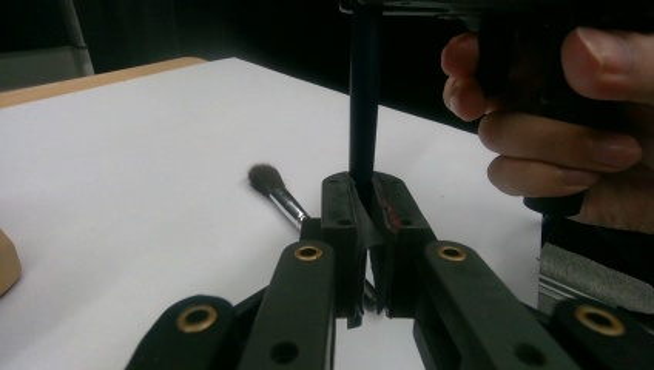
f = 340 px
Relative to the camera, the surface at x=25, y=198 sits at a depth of 23.7 centimetres.
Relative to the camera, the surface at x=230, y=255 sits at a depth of 21.9 centimetres.
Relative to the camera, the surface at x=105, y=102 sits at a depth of 37.3 centimetres.
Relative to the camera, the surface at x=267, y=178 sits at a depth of 27.0 centimetres.
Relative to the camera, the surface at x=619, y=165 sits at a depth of 12.5 centimetres.
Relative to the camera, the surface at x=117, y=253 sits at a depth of 20.8 centimetres.
